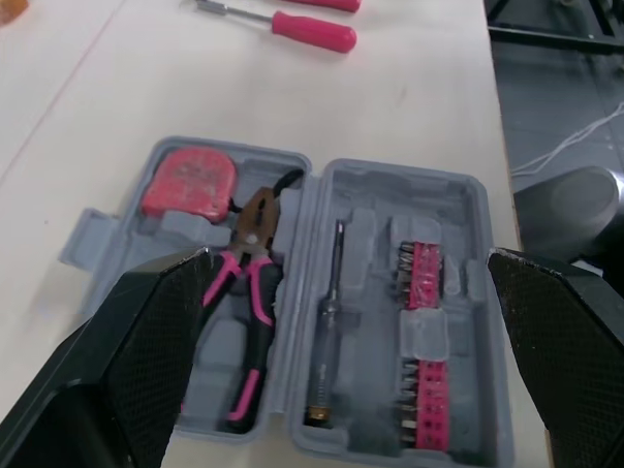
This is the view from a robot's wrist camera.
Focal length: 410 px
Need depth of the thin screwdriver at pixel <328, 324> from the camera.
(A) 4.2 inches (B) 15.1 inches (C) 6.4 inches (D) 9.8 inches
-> D
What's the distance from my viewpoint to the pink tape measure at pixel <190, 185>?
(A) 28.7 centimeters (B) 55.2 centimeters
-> A
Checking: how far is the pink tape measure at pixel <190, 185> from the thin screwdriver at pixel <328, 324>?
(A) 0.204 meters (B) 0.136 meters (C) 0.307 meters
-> B
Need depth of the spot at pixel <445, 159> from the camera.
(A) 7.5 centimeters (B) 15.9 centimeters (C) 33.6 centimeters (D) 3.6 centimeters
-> C
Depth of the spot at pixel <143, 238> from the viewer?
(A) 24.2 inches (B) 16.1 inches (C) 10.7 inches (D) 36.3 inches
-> C
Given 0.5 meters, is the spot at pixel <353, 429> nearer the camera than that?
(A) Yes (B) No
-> A
